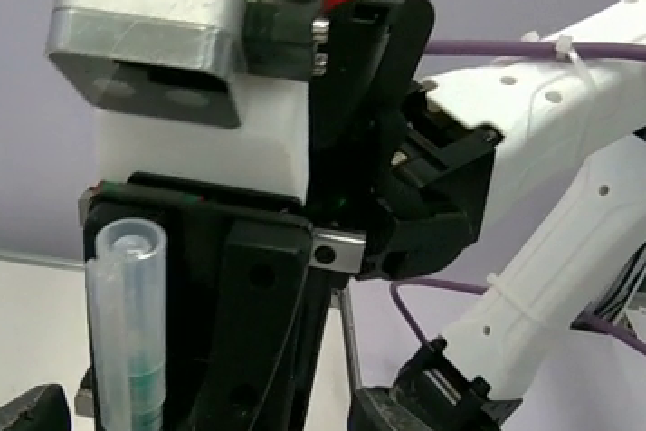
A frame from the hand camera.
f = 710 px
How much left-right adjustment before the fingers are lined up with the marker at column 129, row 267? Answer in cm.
1.1 left
